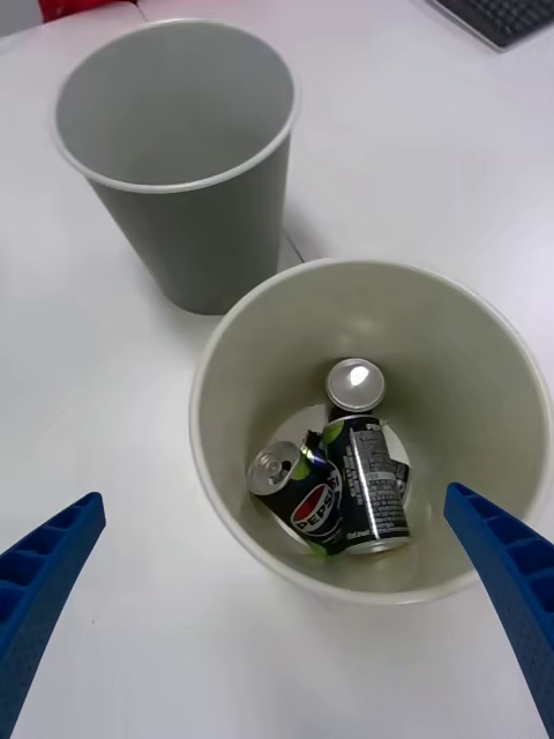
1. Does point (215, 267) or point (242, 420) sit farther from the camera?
Point (215, 267)
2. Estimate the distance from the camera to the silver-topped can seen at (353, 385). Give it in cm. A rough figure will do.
39 centimeters
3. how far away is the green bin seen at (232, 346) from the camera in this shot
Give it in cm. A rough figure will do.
31 centimeters
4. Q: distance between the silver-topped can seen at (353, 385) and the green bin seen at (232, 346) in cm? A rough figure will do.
13 centimeters
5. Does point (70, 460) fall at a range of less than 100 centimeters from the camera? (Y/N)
Y
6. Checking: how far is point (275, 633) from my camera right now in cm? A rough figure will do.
42 centimeters
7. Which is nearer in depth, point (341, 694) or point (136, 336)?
Point (341, 694)
